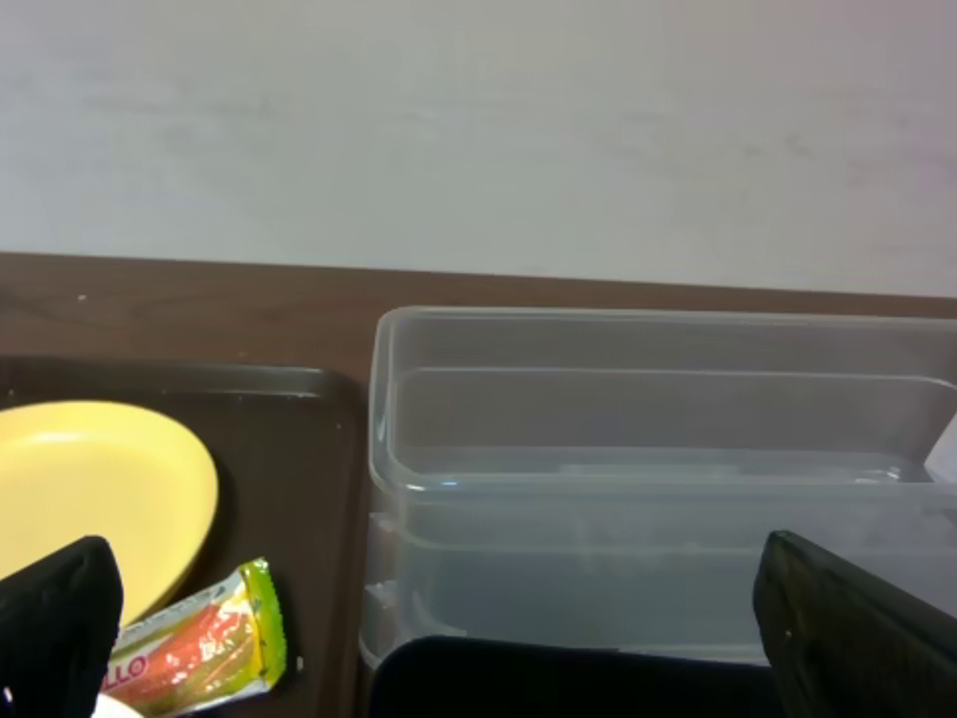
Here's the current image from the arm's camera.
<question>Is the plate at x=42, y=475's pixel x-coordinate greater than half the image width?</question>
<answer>No.</answer>
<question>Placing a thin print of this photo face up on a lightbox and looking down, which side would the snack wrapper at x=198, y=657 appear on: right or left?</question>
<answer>Left.</answer>
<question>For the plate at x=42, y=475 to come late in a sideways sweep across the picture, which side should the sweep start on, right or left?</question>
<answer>Right.</answer>
